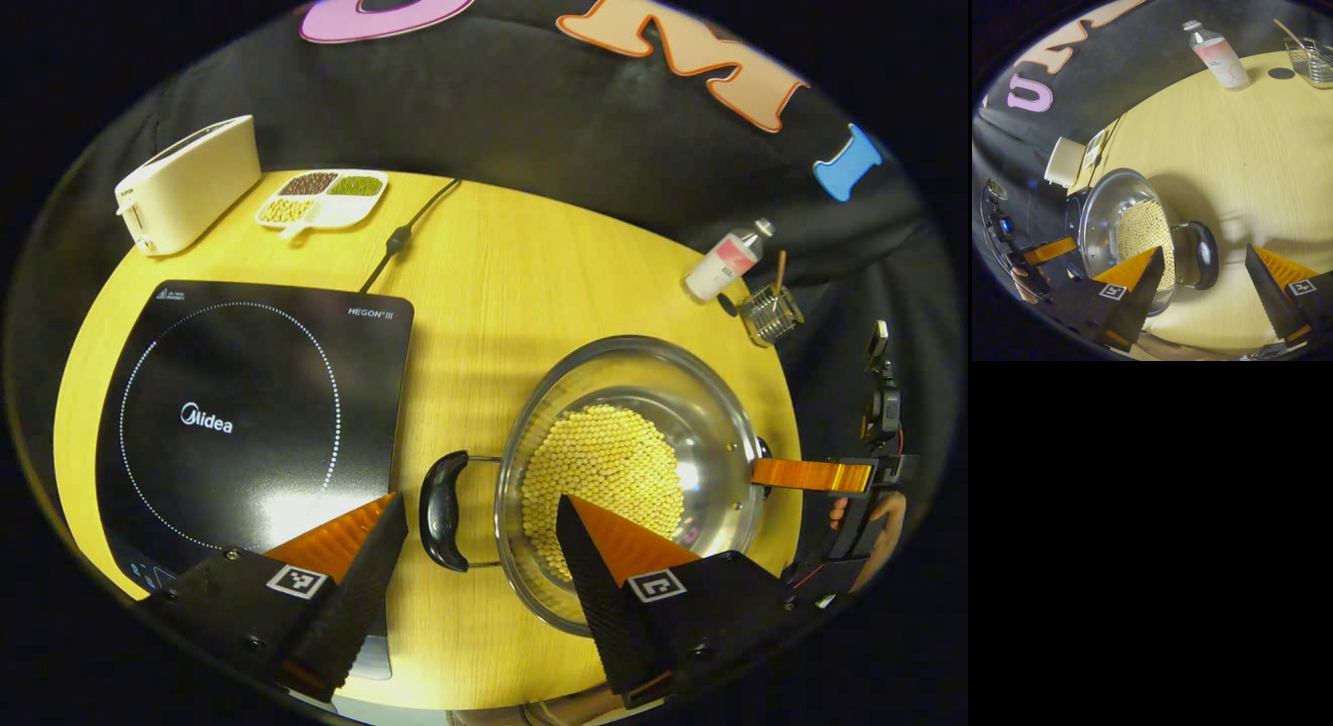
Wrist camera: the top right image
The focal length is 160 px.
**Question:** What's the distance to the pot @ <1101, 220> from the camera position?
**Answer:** Approximately 34.2 centimeters

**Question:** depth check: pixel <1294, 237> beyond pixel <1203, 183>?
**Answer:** No

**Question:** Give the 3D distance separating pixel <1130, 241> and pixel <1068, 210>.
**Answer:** Approximately 36.0 centimeters

